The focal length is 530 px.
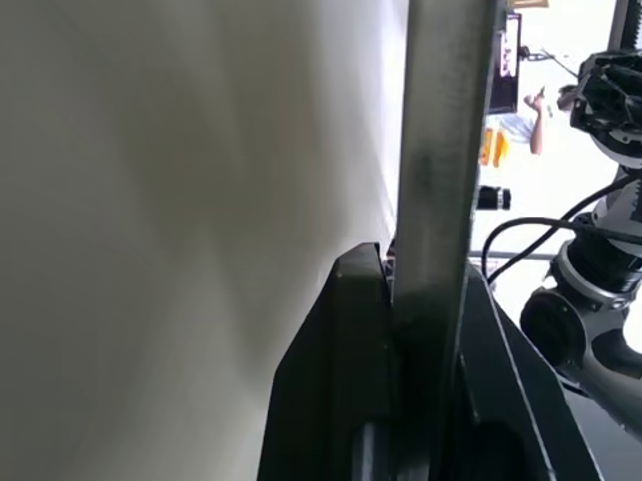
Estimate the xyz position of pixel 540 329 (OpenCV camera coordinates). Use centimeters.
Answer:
(18.6, 7.6, 43.7)

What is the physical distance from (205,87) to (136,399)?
2.22 inches

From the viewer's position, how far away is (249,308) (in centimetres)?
11.4

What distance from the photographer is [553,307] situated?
42.6 centimetres

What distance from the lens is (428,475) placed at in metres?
0.065

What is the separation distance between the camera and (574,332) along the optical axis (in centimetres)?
41.9

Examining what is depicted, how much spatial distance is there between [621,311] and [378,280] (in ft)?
1.383

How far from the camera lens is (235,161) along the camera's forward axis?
0.351 feet

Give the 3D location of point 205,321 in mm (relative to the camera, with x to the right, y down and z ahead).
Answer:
(-22, 15, 102)

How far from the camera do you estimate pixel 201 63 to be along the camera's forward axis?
97 mm

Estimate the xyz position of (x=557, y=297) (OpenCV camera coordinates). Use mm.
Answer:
(196, 48, 425)

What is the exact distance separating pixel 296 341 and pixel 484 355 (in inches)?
0.98

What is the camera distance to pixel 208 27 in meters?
0.098

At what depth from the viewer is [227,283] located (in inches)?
4.20

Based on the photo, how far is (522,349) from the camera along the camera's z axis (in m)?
0.069
